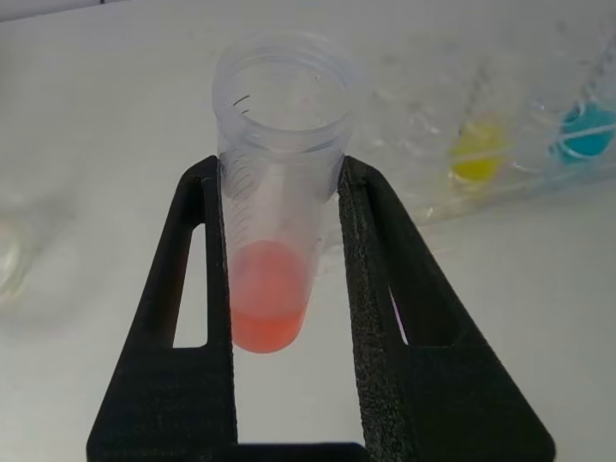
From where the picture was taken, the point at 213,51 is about forty-two centimetres away.
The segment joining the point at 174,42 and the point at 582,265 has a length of thirty-two centimetres.
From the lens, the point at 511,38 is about forty-four centimetres away.
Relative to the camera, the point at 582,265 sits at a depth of thirty-six centimetres.
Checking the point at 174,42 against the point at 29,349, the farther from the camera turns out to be the point at 174,42.
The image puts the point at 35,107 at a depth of thirty-eight centimetres.
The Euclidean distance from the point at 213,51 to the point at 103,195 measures fifteen centimetres.
